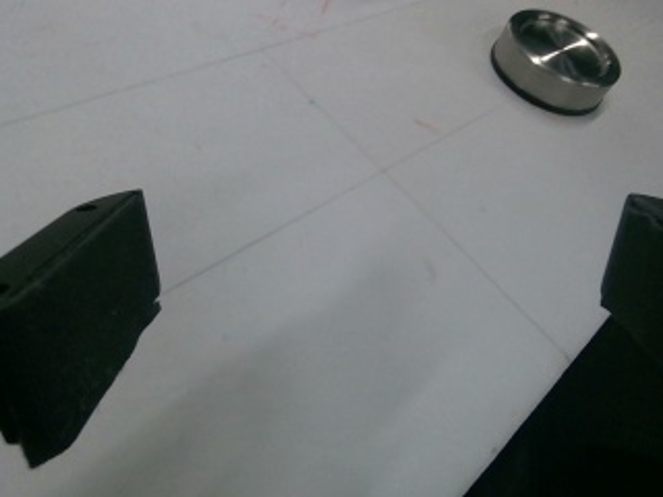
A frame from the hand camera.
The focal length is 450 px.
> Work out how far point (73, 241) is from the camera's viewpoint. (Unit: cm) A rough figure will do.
7 cm
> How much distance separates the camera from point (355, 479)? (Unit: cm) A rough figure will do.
13 cm
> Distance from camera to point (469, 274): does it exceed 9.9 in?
nope
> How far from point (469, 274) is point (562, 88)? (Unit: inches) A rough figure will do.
5 in
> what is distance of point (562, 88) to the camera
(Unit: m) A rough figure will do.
0.24 m
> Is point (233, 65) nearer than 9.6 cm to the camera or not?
nope
